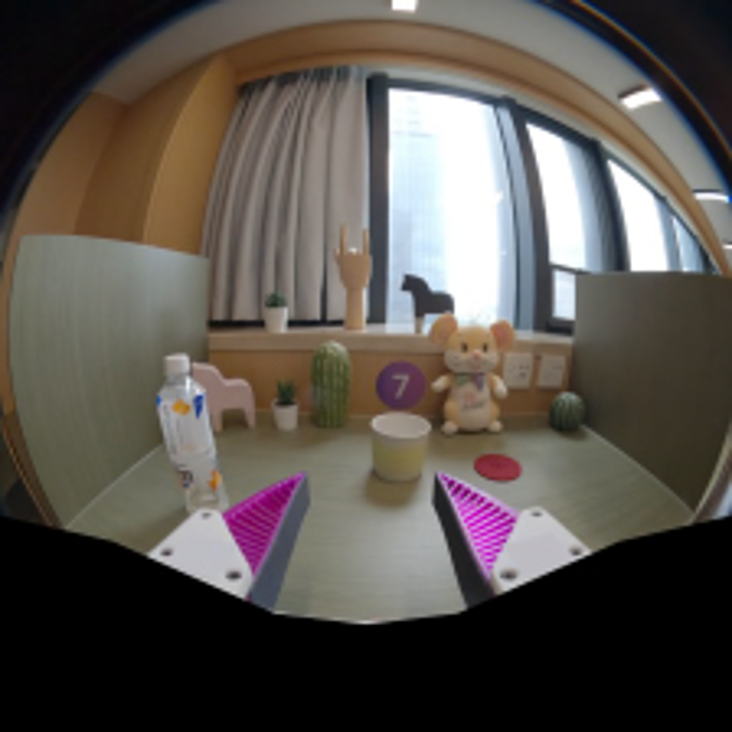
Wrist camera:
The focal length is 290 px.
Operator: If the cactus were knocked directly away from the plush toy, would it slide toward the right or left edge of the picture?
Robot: left
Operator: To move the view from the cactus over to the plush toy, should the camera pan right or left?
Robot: right
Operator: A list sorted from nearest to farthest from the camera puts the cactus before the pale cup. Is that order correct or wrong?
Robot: wrong
